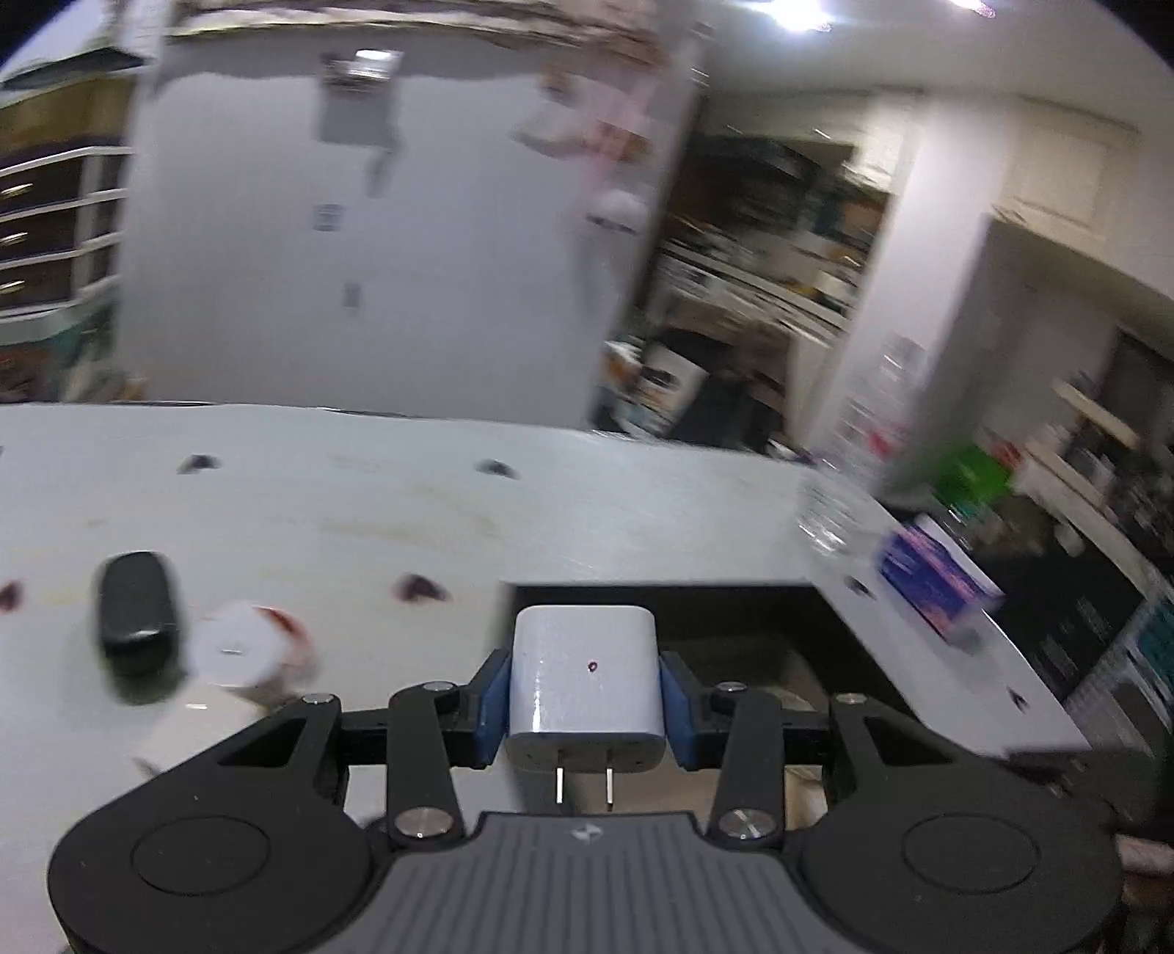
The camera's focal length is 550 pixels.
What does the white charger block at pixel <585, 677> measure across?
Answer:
about 34mm
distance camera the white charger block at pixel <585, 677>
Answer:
about 122mm
